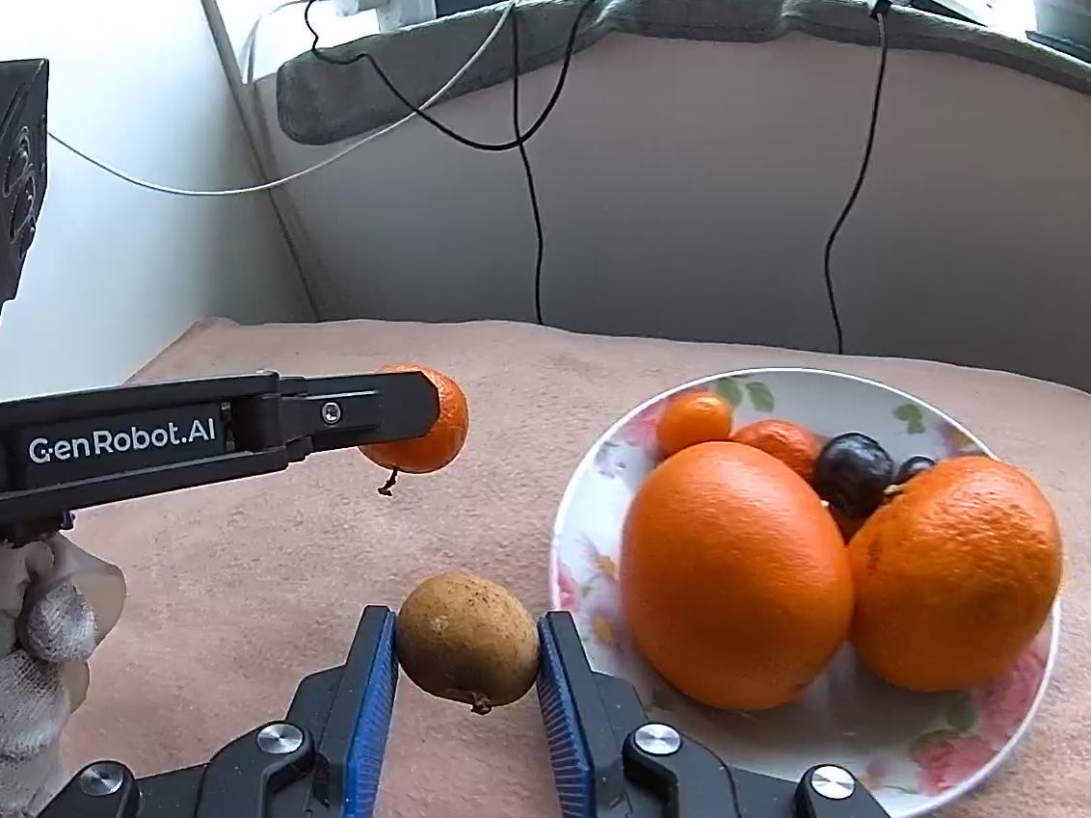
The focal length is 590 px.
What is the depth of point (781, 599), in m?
0.119
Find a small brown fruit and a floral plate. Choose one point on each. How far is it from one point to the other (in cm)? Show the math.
Small brown fruit: pixel (468, 644), depth ≈ 10.7 cm
Floral plate: pixel (918, 749), depth ≈ 11.1 cm
Offset in the image plane ≈ 13.0 cm
Depth offset = 11.1 − 10.7 = 0.4 cm
Total distance = √(offset in the image plane² + depth offset²) = √(13.0² + 0.4²) = 13.0 cm
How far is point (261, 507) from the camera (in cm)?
28.1
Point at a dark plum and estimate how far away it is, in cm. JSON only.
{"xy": [854, 470], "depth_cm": 15.4}
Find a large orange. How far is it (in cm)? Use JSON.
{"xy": [736, 579], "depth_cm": 12.5}
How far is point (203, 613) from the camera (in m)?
0.238
